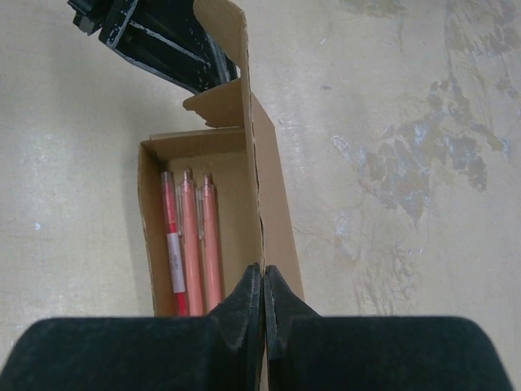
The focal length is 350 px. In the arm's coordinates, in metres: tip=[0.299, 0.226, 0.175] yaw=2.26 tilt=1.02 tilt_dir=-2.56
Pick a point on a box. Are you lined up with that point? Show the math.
Box: pixel (231, 151)
Where the gripper would land if lowered vertically: (229, 292)
Offset right in the image ~ -0.004 m
Offset up in the image ~ 0.118 m
Image right, in the arm's axes = (cos(yaw), sin(yaw)) = (cos(2.26), sin(2.26)) = (-0.636, 0.772)
Image up, in the arm's axes = (-sin(yaw), cos(yaw)) = (-0.772, -0.636)
Move = offset right * image right + offset up * image up = -0.004 * (-0.636, 0.772) + 0.118 * (-0.772, -0.636) = (-0.089, -0.078) m
Goal = tip + move = (0.299, 0.226) + (-0.089, -0.078) = (0.210, 0.148) m
Length of the move = sqrt((-0.089)**2 + (-0.078)**2) = 0.118 m
Lined up (within 0.02 m)? 0.118 >= 0.02, so no
